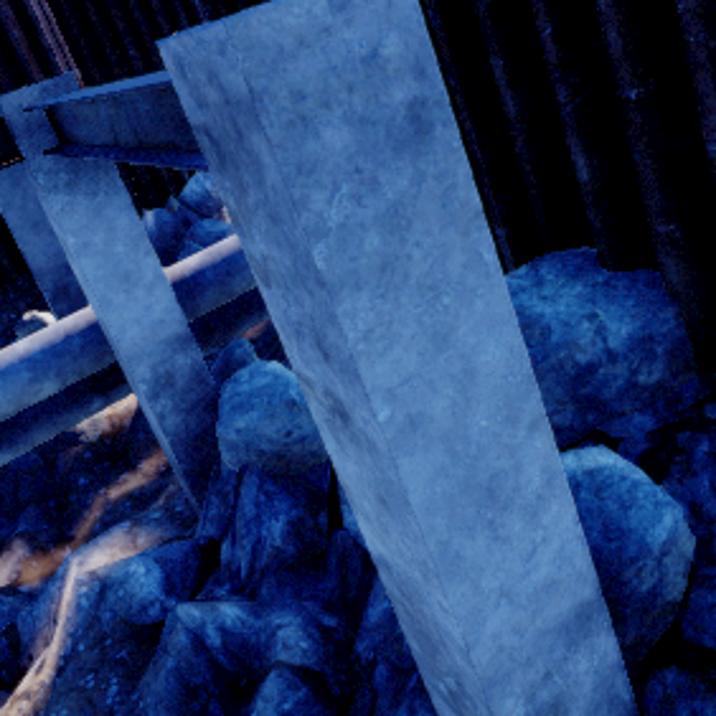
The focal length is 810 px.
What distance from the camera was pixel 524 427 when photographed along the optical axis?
9.43 ft

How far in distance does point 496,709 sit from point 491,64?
363cm

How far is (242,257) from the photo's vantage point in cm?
968

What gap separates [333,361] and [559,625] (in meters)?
1.40

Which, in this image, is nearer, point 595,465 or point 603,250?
point 595,465

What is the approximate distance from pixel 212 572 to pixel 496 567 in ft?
15.0

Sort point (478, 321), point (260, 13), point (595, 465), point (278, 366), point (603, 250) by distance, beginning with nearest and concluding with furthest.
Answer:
point (260, 13), point (478, 321), point (595, 465), point (603, 250), point (278, 366)

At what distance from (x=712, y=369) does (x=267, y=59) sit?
372cm

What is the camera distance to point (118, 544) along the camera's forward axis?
27.4 ft

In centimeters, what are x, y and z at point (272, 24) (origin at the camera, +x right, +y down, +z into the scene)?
(-23, -90, 209)

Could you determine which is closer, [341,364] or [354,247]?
[354,247]

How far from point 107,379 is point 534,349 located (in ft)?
20.9

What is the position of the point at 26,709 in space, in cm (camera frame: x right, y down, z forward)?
(-264, 276, 715)

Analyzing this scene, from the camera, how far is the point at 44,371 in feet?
29.2

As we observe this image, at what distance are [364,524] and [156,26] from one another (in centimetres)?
1921

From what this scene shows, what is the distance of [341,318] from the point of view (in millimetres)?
2408

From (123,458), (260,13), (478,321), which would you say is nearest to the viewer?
(260,13)

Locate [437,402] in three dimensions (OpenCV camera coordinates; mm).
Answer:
(263, 128, 2658)

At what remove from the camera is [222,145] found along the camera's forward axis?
249cm

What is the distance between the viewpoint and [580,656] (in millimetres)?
3280

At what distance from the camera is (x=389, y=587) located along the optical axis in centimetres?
344

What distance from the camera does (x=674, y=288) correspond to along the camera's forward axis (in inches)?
184

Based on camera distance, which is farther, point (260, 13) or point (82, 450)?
point (82, 450)
